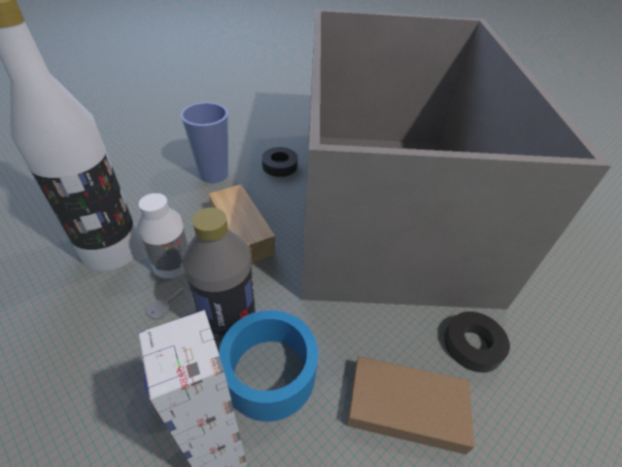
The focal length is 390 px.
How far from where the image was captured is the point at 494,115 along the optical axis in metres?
0.534

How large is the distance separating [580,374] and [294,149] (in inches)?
21.04

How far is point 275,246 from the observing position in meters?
0.548

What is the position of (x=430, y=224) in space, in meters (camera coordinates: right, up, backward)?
(0.119, 0.009, -0.389)

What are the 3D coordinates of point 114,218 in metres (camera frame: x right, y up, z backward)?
(-0.234, 0.018, -0.464)

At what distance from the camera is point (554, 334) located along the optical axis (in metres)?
0.470

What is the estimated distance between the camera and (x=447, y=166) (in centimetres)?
33.9

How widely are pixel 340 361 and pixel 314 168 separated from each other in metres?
0.219

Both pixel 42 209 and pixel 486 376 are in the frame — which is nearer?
pixel 486 376

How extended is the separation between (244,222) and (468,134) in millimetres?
376

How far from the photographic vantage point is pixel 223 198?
557 millimetres

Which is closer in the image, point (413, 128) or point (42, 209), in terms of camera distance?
point (42, 209)

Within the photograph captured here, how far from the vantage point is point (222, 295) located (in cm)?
37.9

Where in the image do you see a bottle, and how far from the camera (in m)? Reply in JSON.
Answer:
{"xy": [219, 271], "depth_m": 0.361}

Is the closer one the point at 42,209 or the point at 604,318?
the point at 604,318

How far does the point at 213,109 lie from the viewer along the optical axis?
0.602 meters

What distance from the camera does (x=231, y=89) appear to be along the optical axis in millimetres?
868

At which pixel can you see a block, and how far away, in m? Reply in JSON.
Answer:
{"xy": [245, 221], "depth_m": 0.528}

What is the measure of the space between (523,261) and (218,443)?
353mm
